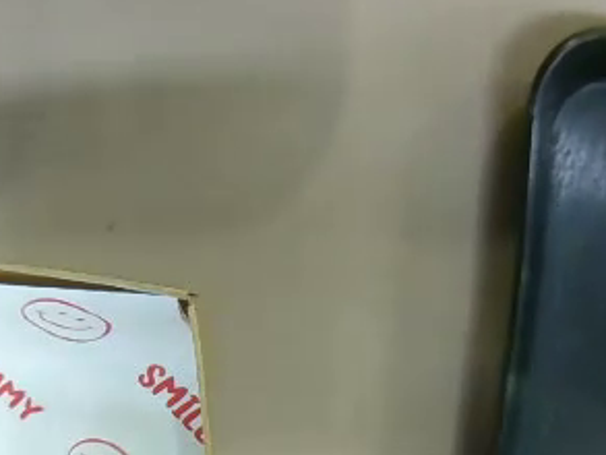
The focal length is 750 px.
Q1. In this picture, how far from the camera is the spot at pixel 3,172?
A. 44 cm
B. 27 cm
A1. B.

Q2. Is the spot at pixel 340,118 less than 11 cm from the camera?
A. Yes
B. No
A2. B.

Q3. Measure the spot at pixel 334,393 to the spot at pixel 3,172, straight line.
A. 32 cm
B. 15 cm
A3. B.

